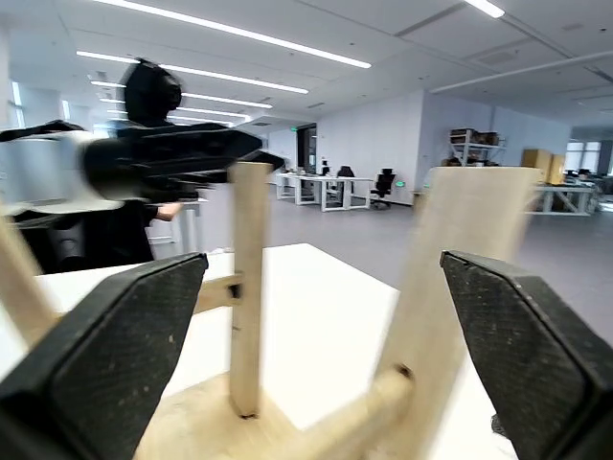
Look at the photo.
1. Estimate the camera's range to point (36,324). (in inches) Just the number.
6.7
2. what depth is point (190,304) at
(in inches) Just the number.
3.5
3. Give me the range from the camera to point (123,289). (in inches) Just the number.
2.5
4. Need the farther of point (487,356) and point (213,382) from the camera.
point (213,382)
5. Say which is nearer to the lens: point (549,340) or point (242,392).
point (549,340)
